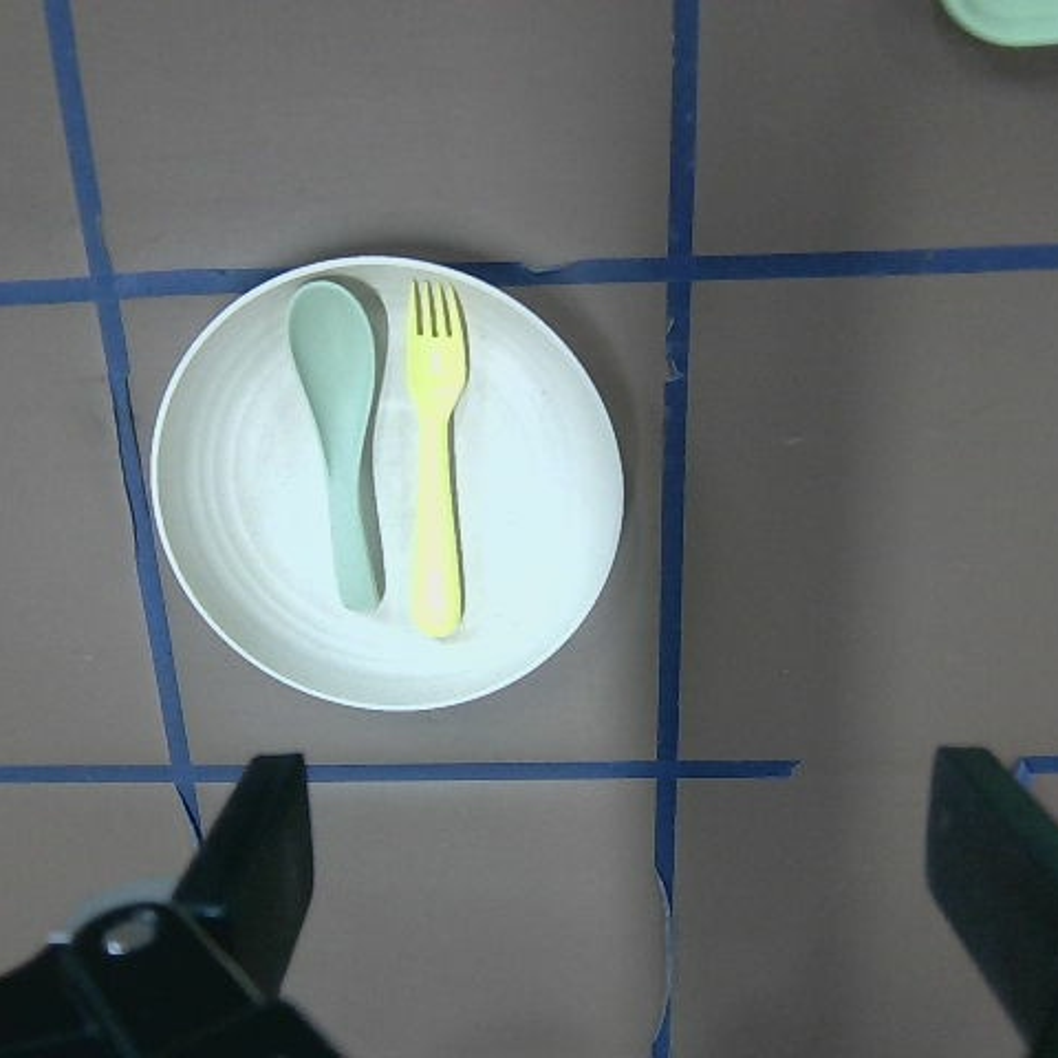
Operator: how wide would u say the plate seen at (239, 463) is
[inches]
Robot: 7.8 inches
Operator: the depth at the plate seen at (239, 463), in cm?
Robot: 45.1 centimetres
